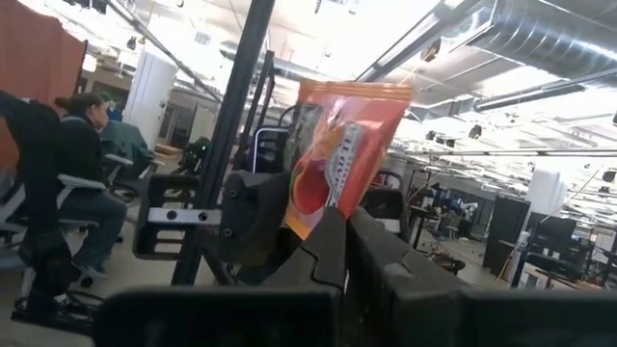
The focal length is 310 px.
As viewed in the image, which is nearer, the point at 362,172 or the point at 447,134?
the point at 362,172

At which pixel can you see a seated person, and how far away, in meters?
(83, 152), 1.802 meters

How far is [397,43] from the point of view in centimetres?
356.1

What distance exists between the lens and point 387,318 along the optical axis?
0.06 meters

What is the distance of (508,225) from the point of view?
158.01 inches

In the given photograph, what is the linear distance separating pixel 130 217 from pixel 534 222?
4.68 m

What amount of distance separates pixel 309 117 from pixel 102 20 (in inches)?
193.57

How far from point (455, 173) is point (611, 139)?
1.94 m

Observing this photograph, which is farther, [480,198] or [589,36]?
[480,198]

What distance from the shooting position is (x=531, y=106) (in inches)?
165.93

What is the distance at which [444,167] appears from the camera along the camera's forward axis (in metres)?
5.09

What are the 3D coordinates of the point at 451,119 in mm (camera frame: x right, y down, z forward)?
(2337, -870, 5036)

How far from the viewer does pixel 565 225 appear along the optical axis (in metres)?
3.46

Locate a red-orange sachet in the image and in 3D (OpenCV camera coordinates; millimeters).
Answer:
(339, 165), at (11, -3, 109)

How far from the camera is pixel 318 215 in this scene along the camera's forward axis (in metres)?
0.12

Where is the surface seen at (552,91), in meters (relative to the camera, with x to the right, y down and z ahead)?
(2.803, -0.932, 3.526)

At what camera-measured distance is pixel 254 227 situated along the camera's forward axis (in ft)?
0.58

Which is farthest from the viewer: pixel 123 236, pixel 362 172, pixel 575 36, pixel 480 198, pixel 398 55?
pixel 480 198

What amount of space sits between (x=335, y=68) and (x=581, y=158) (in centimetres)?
369.3
